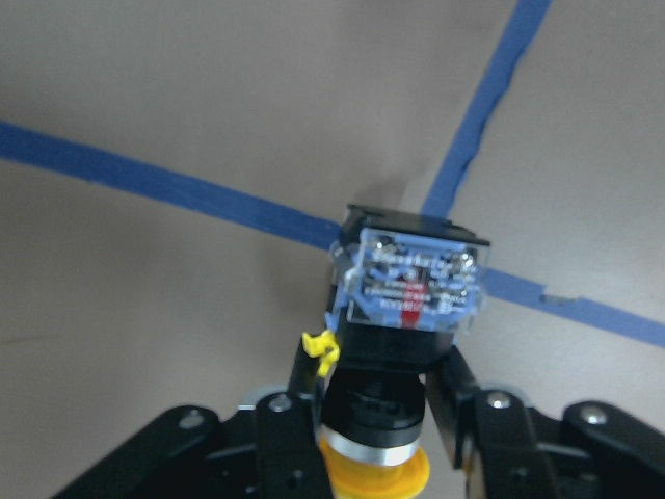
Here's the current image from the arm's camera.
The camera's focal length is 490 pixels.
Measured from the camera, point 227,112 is 14.2 centimetres away.
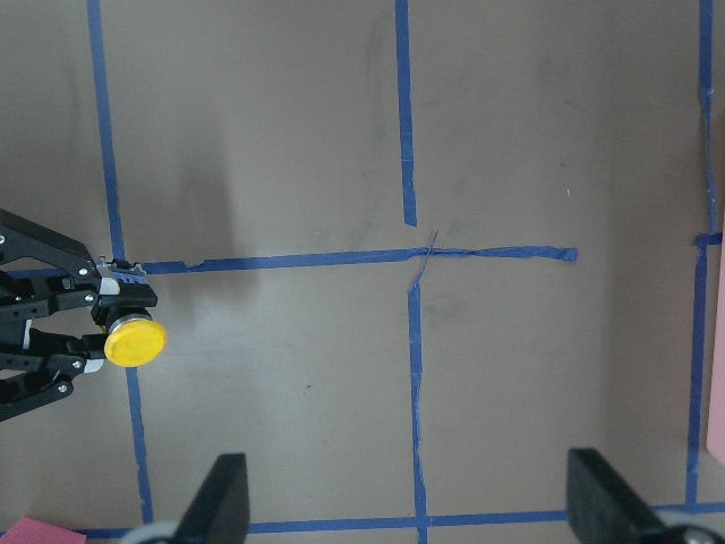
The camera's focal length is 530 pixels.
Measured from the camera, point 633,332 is 43.5 centimetres away.
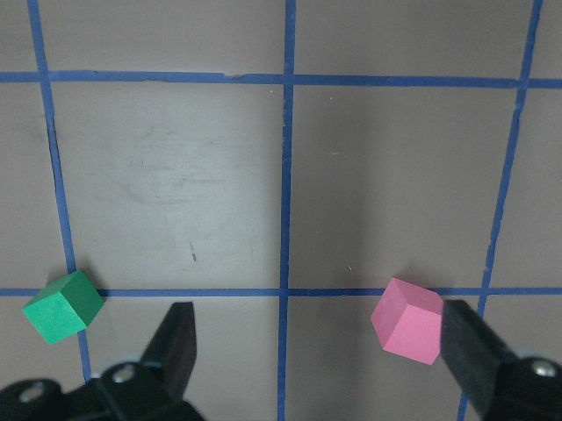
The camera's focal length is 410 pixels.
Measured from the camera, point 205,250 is 46.1 centimetres away.
